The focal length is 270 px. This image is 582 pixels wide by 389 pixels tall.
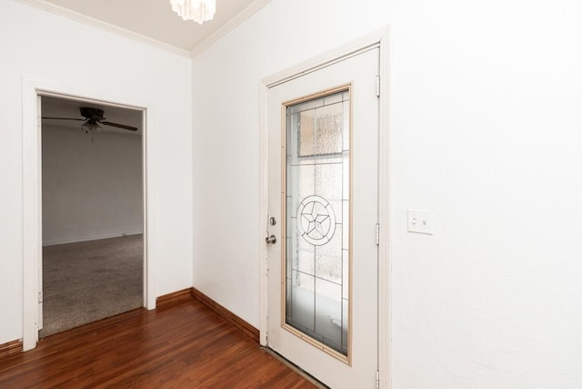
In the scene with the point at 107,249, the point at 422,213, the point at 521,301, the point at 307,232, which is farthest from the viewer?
the point at 107,249

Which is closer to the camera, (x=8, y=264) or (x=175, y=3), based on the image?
(x=175, y=3)

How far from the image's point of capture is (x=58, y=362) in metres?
2.03

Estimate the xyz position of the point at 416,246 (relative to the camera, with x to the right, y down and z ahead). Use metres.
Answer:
(0.64, 0.26, 1.38)

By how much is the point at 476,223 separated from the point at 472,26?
2.85 feet

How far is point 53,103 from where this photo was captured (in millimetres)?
4449

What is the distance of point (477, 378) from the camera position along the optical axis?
3.96ft

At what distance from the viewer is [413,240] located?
4.54 ft

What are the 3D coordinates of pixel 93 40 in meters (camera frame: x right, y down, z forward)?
(-1.84, -1.43, 2.53)

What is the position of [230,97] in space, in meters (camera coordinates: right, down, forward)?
(-0.58, -0.93, 2.61)

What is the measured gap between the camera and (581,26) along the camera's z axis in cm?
98

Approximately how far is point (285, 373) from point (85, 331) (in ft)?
6.24

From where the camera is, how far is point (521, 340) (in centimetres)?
110

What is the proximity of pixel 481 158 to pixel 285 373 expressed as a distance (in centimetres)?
181

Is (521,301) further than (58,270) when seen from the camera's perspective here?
No

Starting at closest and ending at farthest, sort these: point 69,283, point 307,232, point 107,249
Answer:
point 307,232
point 69,283
point 107,249

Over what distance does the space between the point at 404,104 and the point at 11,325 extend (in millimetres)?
3240

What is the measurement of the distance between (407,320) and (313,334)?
2.39 ft

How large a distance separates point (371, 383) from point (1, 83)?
11.0 feet

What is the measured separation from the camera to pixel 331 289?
178 centimetres

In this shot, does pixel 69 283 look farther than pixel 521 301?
Yes

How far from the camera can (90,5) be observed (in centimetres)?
229

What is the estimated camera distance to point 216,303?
284 cm
